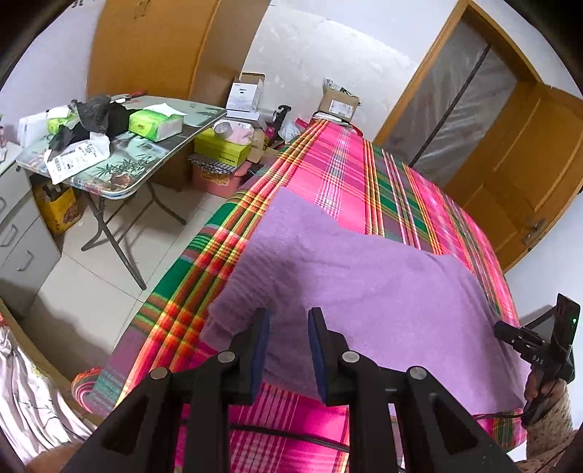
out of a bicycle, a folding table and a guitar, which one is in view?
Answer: table
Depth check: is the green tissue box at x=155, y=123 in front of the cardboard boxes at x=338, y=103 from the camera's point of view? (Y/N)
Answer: Y
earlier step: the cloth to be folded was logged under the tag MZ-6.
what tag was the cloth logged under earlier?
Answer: it was MZ-6
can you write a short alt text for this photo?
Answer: a robot gripper reaches over a crumpled purple cloth on a bright pink plaid cover.
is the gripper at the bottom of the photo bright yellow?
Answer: no, it's black
